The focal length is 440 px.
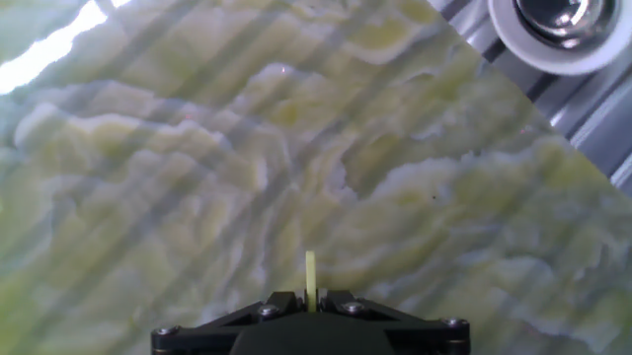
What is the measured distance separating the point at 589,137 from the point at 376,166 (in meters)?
0.147

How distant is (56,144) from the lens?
260 millimetres

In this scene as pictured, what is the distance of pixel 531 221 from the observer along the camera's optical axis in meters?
0.289

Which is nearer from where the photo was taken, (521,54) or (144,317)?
(144,317)

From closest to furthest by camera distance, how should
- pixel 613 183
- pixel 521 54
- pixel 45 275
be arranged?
1. pixel 45 275
2. pixel 521 54
3. pixel 613 183

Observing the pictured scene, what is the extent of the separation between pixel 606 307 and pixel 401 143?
0.563 feet

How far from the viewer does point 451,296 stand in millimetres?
279

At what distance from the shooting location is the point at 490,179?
0.287m

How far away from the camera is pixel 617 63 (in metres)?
0.307

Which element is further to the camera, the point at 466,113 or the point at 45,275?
the point at 466,113

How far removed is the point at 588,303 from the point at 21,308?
1.125ft

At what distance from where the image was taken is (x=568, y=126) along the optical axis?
0.299m

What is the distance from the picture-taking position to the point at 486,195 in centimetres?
28.6

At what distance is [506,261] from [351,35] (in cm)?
17.4

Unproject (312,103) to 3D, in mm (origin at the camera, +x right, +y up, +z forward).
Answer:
(-4, 44, 279)

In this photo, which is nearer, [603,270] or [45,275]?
[45,275]

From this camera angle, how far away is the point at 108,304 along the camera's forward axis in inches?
10.08

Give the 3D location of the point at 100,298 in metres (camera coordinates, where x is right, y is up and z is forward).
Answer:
(-0.125, -0.071, 0.256)

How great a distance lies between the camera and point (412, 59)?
0.945 ft

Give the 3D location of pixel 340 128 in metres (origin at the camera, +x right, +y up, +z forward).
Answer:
(0.013, 0.028, 0.279)

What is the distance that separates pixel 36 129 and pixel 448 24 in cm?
26.1

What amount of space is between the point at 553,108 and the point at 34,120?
0.323m

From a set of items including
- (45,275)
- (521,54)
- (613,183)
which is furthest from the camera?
(613,183)
